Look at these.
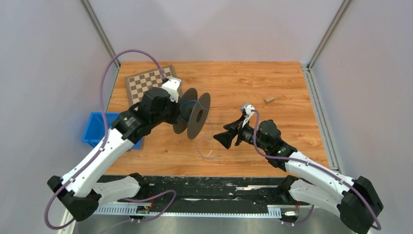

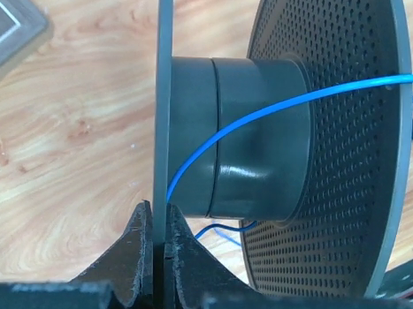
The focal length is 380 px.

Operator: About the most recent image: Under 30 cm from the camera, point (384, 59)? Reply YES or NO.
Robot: YES
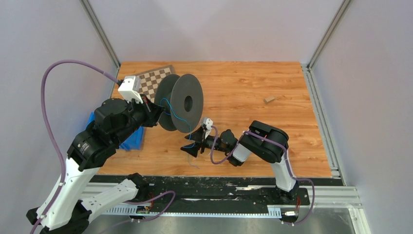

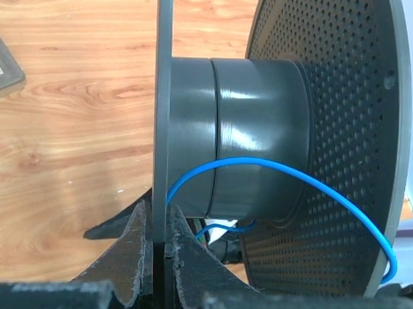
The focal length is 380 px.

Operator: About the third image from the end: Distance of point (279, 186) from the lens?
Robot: 17.2 cm
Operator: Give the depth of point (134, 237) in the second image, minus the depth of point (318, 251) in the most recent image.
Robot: -4.9 cm
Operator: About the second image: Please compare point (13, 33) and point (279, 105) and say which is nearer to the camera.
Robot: point (279, 105)
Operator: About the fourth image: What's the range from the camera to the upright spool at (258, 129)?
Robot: 16.8 cm
